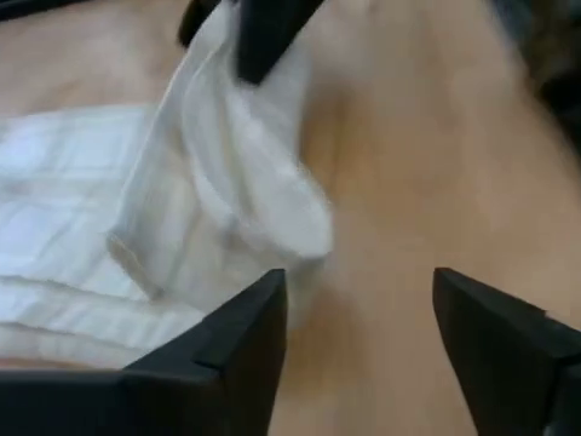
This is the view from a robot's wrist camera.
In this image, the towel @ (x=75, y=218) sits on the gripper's left.
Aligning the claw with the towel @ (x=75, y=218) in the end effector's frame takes 156 millimeters to the left and 21 millimeters down.
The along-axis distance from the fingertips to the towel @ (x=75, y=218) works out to 119 millimeters.
